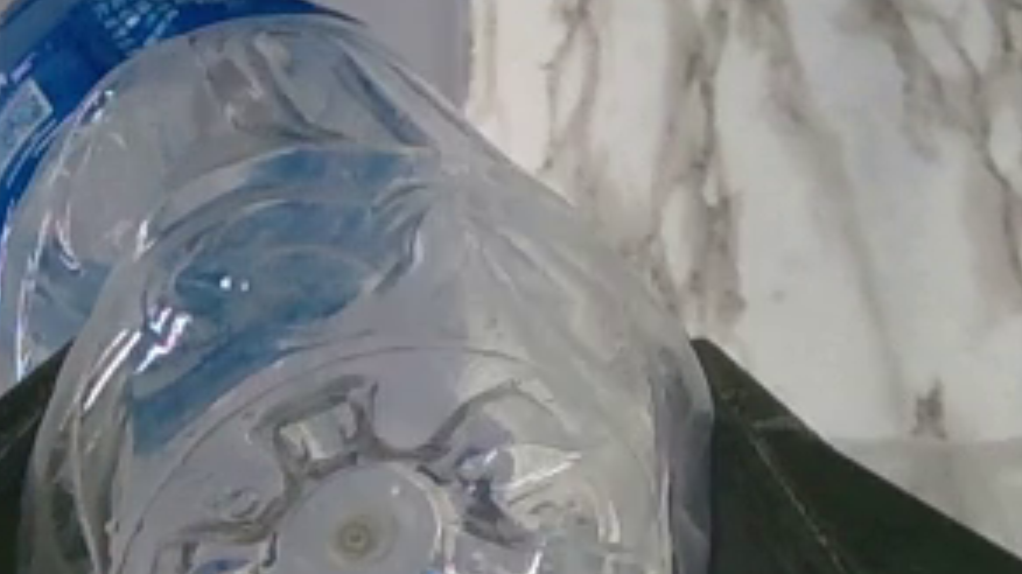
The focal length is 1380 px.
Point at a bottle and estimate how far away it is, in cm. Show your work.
Position in the image: (365, 512)
Opposite edges: (36, 449), (697, 374)
Size in pixels = sqrt((697 - 36)^2 + (449 - 374)^2) = 665 px
True size ≈ 6.0 cm
Distance = focal length * true size / size in pixels = 1380 * 6.0 / 665 = 12.5 cm
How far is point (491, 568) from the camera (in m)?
0.119
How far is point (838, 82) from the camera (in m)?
0.500
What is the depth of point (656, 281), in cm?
59.0
